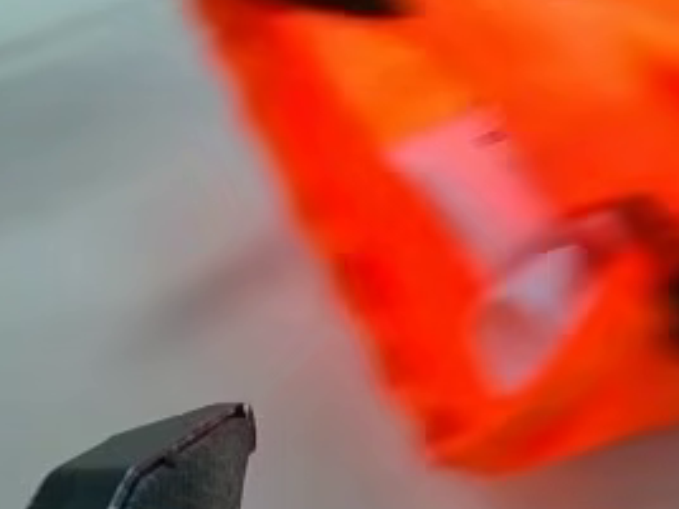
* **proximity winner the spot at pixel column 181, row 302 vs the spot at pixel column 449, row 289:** The spot at pixel column 449, row 289
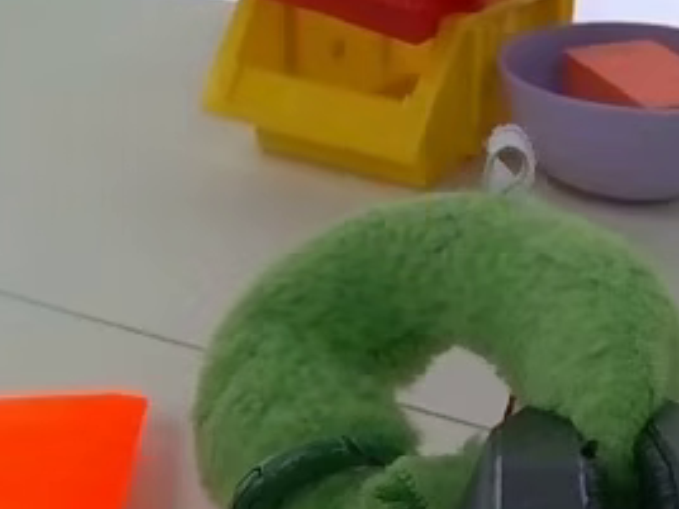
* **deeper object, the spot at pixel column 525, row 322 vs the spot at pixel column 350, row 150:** The spot at pixel column 350, row 150
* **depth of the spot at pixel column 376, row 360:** 0.116 metres
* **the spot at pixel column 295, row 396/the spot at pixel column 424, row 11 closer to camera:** The spot at pixel column 295, row 396
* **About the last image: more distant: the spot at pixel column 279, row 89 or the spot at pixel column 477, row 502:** The spot at pixel column 279, row 89
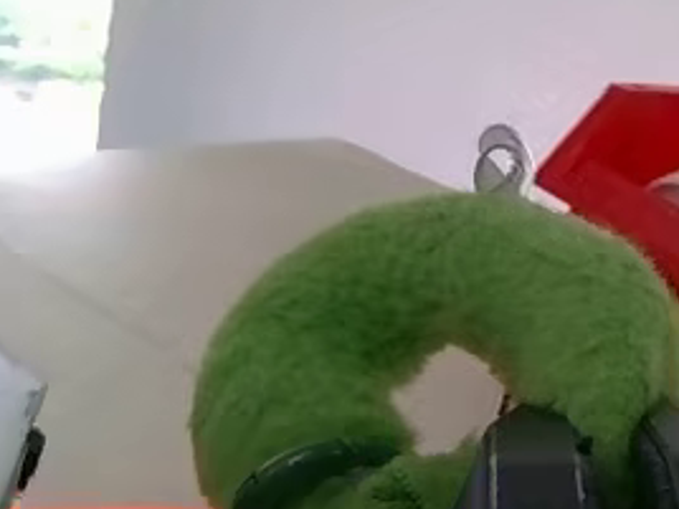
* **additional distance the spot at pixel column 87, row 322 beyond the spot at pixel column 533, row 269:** 0.421 metres
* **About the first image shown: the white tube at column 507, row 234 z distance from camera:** 0.177 metres
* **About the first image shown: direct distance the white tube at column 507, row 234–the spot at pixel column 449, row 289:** 0.015 metres
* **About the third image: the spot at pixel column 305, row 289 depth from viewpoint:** 0.117 metres
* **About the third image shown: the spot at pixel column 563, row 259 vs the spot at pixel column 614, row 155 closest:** The spot at pixel column 563, row 259
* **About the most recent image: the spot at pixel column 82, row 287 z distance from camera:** 0.565 metres
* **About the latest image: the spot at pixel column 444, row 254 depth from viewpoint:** 0.112 metres
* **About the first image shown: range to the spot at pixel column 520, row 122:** 0.166 metres
